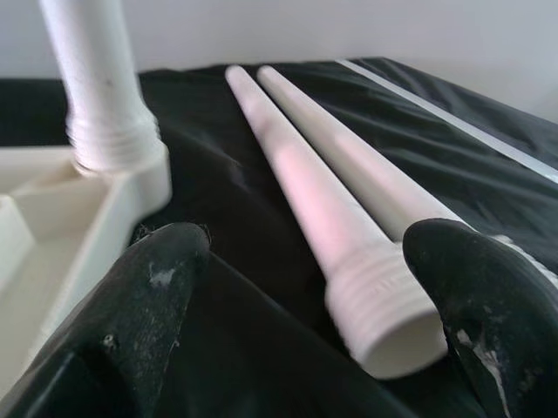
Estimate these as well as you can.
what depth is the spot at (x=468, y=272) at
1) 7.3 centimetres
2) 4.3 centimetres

1) 7.3 centimetres

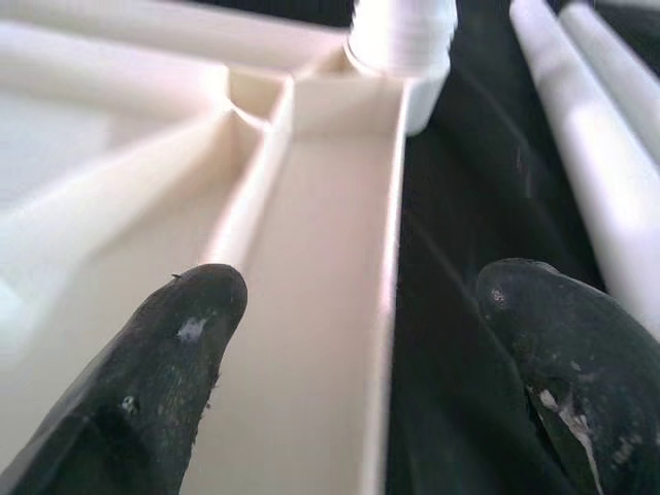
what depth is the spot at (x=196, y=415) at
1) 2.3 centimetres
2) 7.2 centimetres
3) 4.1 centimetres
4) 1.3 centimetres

2) 7.2 centimetres

